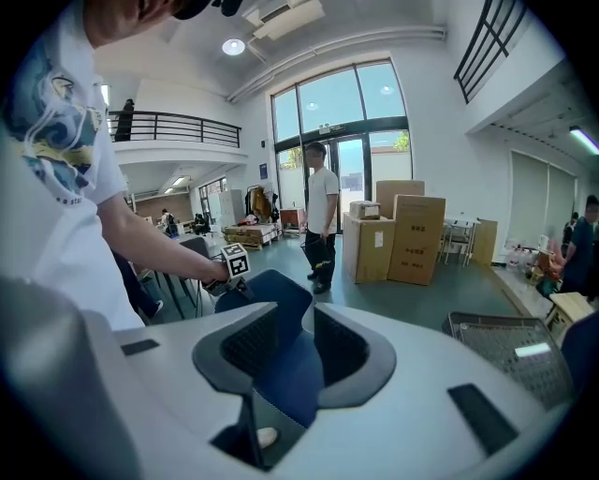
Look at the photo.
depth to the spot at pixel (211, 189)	20 ft
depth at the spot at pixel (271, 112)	12 ft
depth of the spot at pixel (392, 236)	5 ft
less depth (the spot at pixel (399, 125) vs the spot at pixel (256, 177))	the spot at pixel (399, 125)
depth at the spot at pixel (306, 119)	11 ft
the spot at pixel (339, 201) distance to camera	12 ft
